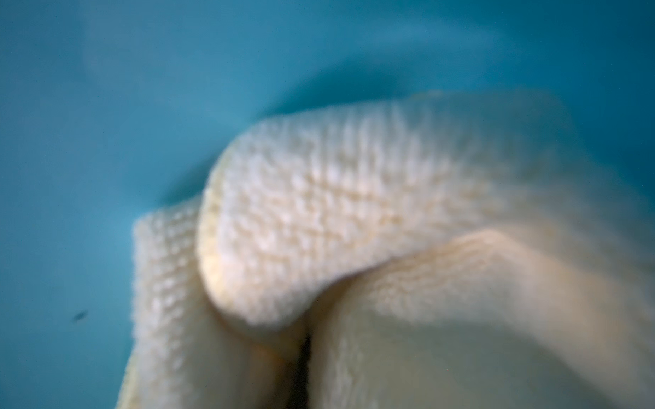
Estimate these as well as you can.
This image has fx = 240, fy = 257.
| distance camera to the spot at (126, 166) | 63 mm |
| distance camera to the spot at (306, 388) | 77 mm |
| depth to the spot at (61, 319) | 86 mm |
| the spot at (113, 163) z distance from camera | 63 mm |
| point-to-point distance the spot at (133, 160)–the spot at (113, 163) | 6 mm |
